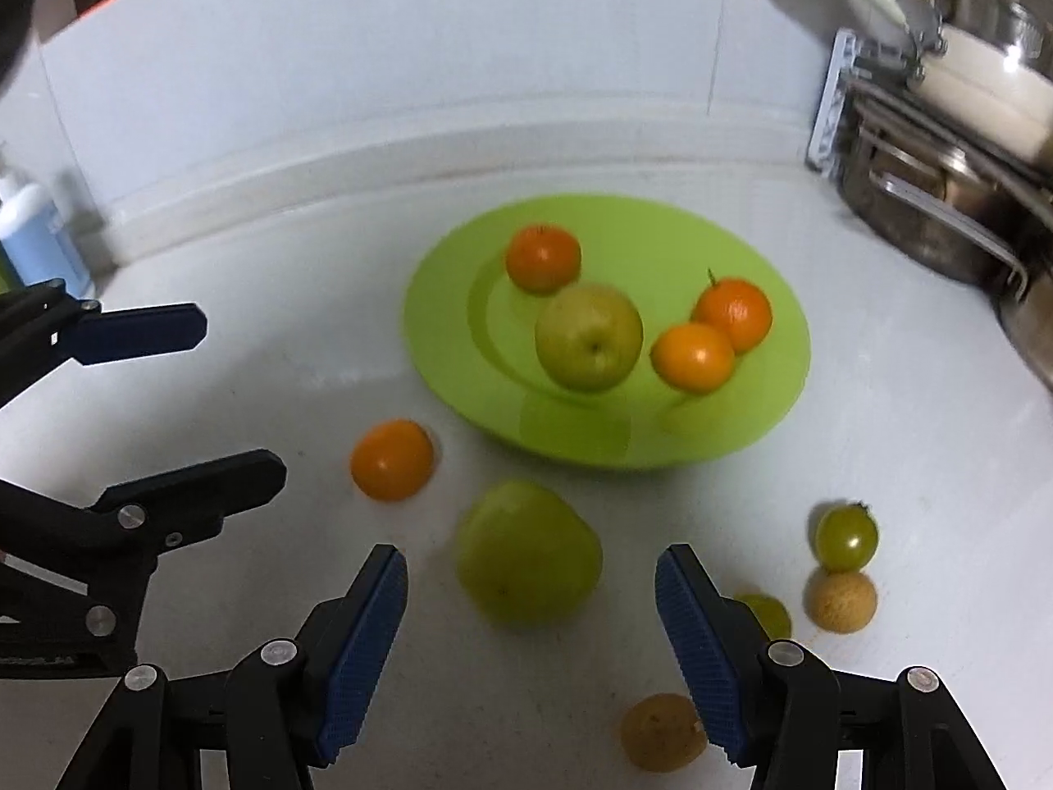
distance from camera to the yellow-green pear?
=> 20.9 cm
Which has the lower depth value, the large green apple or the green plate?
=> The large green apple
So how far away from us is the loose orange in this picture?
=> 19.2 cm
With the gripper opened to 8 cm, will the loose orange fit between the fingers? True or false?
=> True
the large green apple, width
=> 4.9 cm
